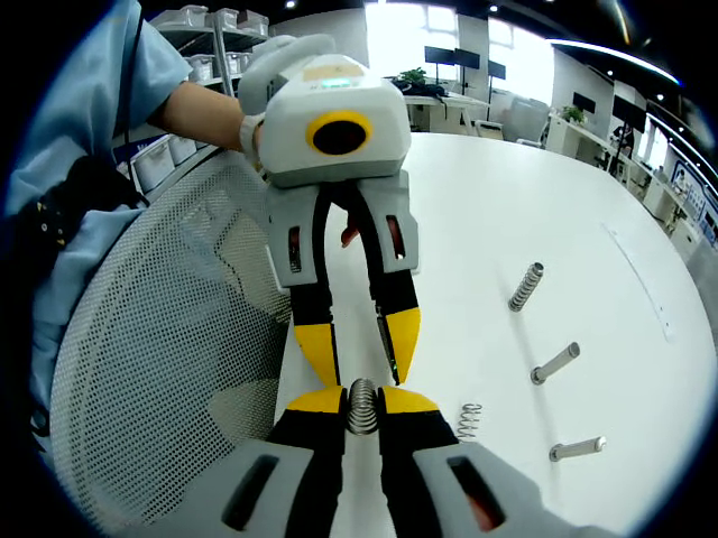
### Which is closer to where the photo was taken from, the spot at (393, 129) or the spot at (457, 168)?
The spot at (393, 129).

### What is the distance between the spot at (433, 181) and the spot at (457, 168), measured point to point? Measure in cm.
It comes to 9.2 cm.

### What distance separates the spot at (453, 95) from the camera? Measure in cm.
About 171.2 cm.

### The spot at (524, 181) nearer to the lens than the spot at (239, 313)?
No.

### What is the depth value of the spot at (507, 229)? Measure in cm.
That's 29.2 cm.

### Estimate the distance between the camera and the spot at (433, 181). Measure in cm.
Looks like 39.1 cm.

